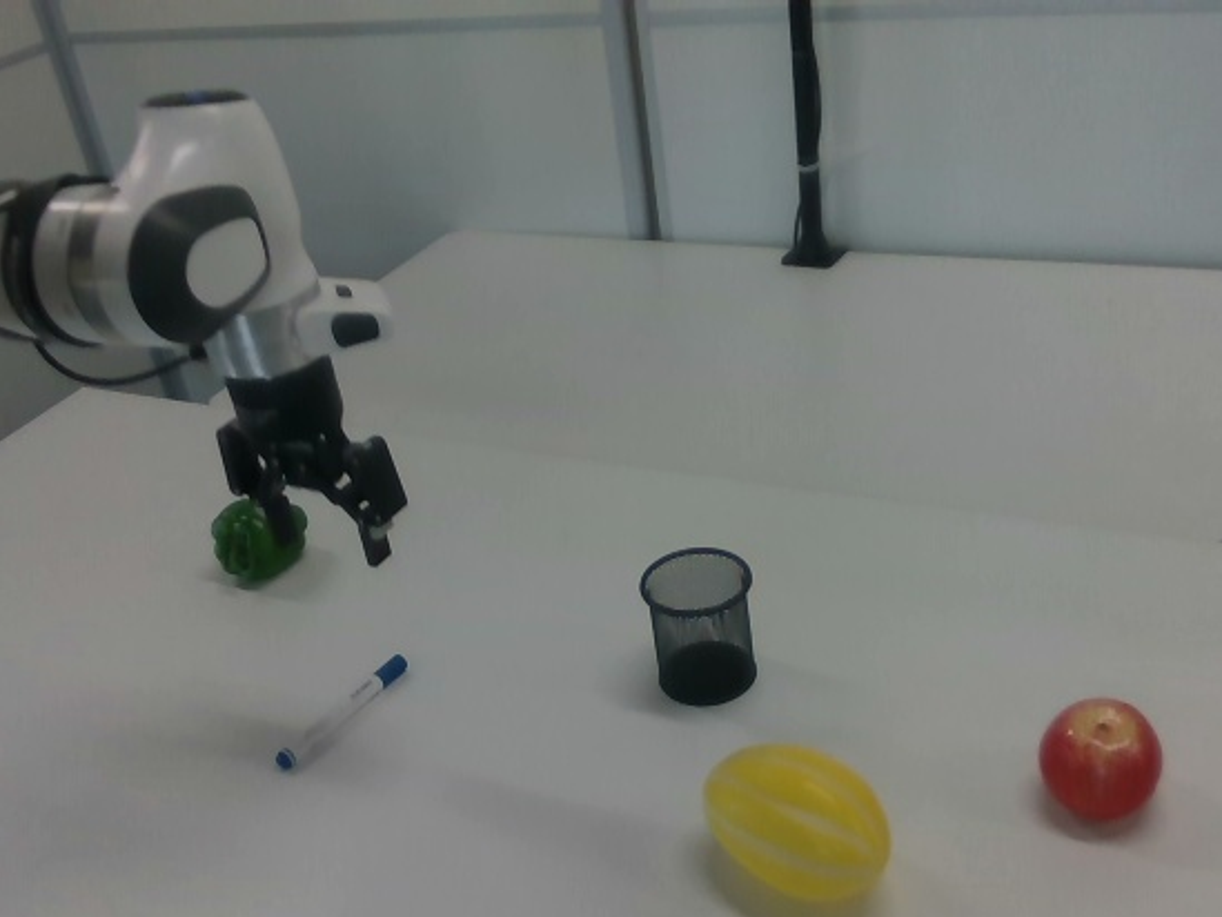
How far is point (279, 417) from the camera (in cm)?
94.5
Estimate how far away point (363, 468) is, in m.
0.962
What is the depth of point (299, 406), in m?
0.945
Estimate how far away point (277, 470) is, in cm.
99.8
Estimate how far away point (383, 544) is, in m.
1.013
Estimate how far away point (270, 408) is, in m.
0.941
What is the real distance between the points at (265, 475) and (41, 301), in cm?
23.1
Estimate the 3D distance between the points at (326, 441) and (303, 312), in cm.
10.1
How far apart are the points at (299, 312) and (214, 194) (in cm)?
10.6
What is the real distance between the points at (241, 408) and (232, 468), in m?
0.095
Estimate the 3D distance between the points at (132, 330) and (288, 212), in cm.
14.1
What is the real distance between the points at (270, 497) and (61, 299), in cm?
26.1
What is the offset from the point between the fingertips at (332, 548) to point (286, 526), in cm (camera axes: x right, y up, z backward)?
-4.0, 1.7, -1.3
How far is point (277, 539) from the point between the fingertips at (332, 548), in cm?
4.7
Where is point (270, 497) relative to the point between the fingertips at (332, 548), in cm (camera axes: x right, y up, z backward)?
-4.5, 3.9, 1.1
